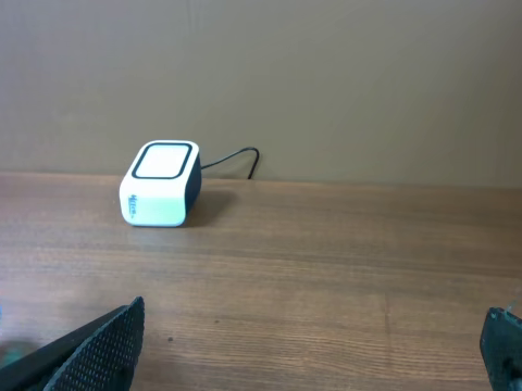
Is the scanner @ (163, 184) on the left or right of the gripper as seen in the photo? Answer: left
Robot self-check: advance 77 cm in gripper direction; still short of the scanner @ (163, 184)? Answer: no
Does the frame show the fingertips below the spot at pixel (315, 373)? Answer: no
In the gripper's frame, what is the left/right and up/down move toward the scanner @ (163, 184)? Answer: 20.2 cm to the left, then 11.2 cm down
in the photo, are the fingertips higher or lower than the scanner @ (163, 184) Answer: lower
